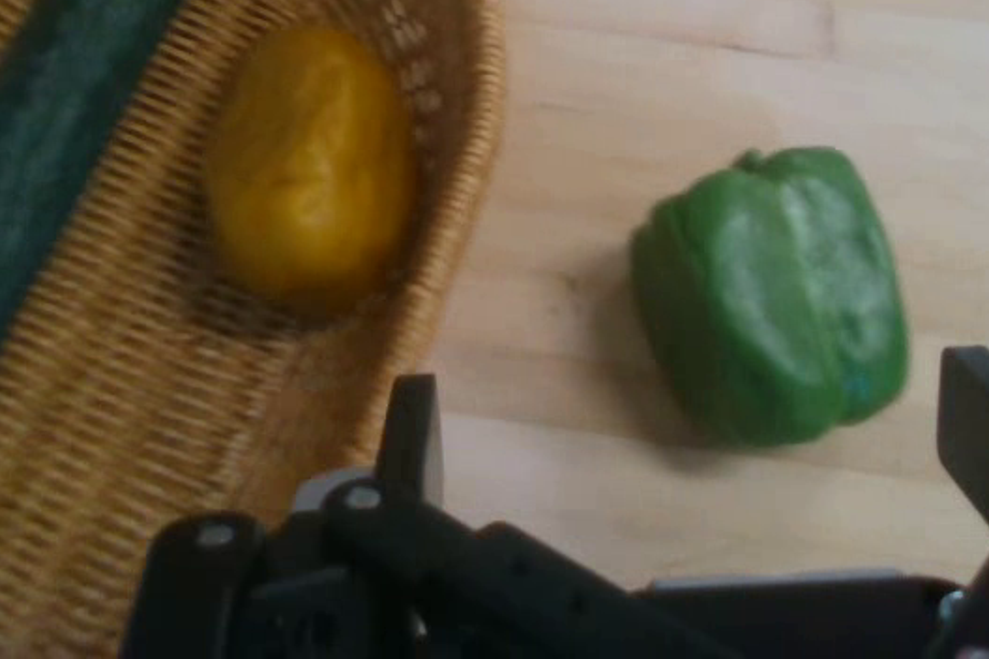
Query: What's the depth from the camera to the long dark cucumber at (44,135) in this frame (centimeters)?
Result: ~33.7 centimeters
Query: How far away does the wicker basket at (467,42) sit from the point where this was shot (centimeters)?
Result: ~32.7 centimeters
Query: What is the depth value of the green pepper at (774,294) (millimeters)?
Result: ~318 millimeters
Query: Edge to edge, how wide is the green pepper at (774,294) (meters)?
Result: ~0.076 meters
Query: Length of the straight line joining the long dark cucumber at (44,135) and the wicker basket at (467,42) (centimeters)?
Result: ~12.8 centimeters
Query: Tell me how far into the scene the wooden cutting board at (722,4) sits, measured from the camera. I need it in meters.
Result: ~0.416 meters
